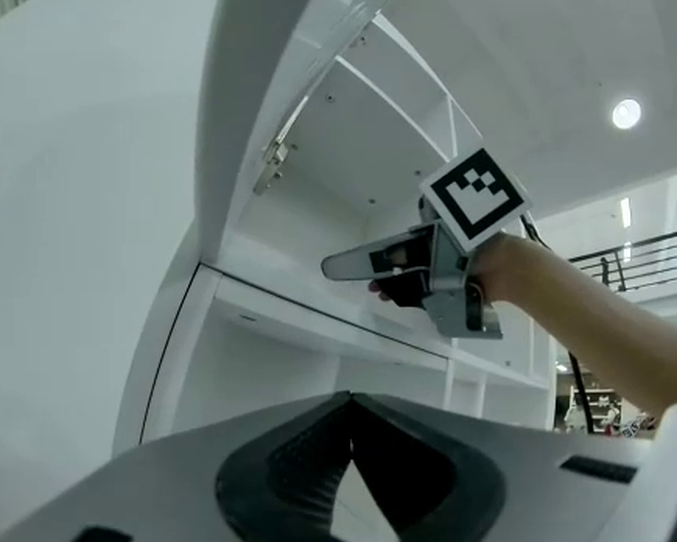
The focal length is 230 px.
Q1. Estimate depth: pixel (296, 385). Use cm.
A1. 38.7 centimeters

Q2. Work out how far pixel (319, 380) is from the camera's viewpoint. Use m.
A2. 0.410 meters

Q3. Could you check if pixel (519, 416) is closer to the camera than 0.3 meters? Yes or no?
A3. no

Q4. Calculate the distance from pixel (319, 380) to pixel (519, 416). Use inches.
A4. 29.2 inches

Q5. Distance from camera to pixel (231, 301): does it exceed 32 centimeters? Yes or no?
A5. no

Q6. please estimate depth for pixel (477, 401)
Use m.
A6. 0.730 meters

